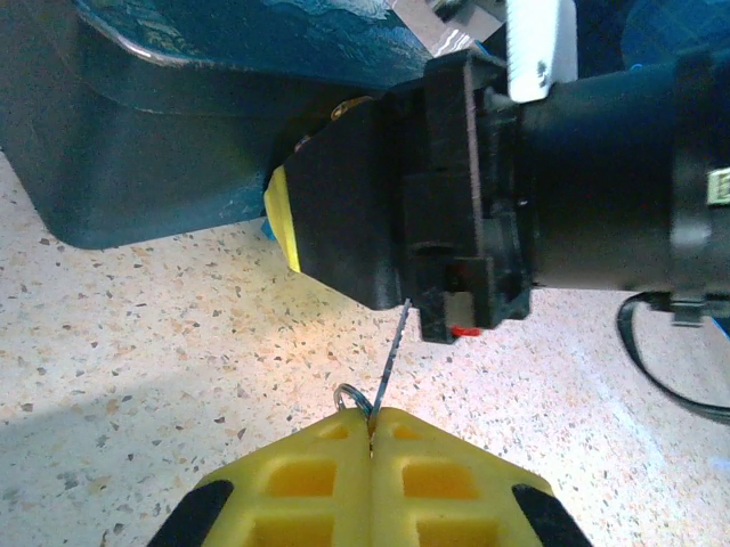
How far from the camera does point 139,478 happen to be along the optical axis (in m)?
0.113

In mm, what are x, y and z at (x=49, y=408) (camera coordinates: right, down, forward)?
(-79, 34, 110)

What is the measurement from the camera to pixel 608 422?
0.268 m

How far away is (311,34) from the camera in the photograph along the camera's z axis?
5.64 inches

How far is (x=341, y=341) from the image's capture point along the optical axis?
0.180 meters

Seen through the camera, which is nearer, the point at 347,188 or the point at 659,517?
the point at 347,188

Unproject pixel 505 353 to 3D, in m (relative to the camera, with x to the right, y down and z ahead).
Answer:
(0.078, 0.045, 0.246)

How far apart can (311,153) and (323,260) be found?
0.033 m

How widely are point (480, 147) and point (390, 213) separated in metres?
0.028

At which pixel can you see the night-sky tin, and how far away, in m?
(172, 138), 0.115 m

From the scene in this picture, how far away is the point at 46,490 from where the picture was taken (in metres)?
0.101

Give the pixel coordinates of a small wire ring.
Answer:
(347, 397)

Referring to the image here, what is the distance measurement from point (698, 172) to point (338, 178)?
8.2 centimetres

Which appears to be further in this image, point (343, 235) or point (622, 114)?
point (343, 235)

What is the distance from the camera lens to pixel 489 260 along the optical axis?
9.7cm

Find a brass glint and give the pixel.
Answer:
(342,107)

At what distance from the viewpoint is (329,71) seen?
0.134 metres

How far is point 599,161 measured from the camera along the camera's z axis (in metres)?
0.097

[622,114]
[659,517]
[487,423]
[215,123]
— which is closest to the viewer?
[622,114]

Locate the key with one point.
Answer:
(394, 348)
